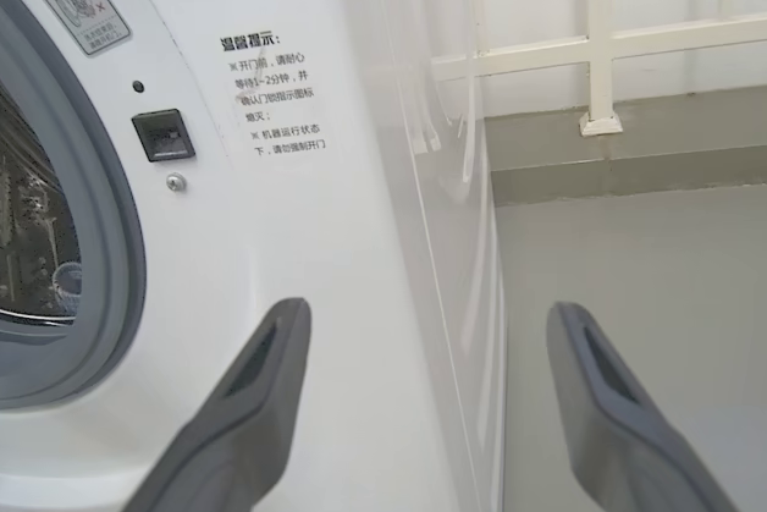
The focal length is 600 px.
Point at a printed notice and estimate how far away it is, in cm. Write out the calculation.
Pixel: (277, 105)
Opposite edges: (263, 31), (290, 156)
Size in the image = √((290 - 263)² + (156 - 31)²) = 128 px
Real size ≈ 4.6 cm
Distance from the camera = focal length · real size / size in the image = 600 · 4.6 / 128 = 21.6 cm
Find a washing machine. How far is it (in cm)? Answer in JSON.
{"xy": [49, 16], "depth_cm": 22.9}
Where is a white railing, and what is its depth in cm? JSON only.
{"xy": [516, 56], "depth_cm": 95.4}
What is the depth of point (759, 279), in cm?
77.5
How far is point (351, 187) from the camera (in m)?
0.228
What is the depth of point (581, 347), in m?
0.089
